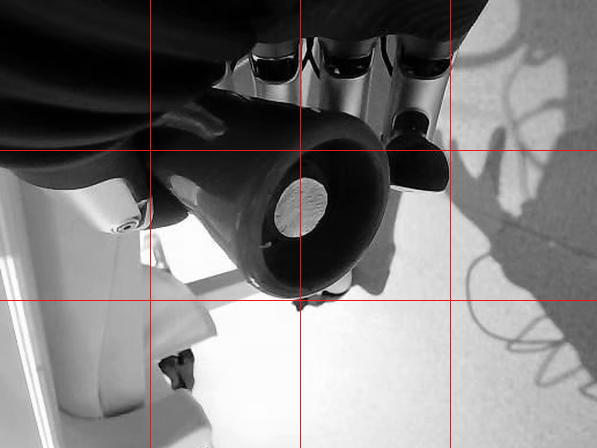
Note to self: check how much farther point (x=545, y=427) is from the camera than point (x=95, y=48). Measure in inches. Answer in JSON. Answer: {"value_in": 17.0}
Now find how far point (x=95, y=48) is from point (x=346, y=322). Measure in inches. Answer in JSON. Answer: {"value_in": 25.8}
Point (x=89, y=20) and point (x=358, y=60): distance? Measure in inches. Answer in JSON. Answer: {"value_in": 3.7}
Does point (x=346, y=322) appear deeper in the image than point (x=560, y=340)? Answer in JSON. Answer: {"value": true}
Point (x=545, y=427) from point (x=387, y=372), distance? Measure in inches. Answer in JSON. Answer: {"value_in": 9.0}
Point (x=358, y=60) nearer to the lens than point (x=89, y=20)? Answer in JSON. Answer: {"value": false}
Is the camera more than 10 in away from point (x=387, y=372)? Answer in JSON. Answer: {"value": true}
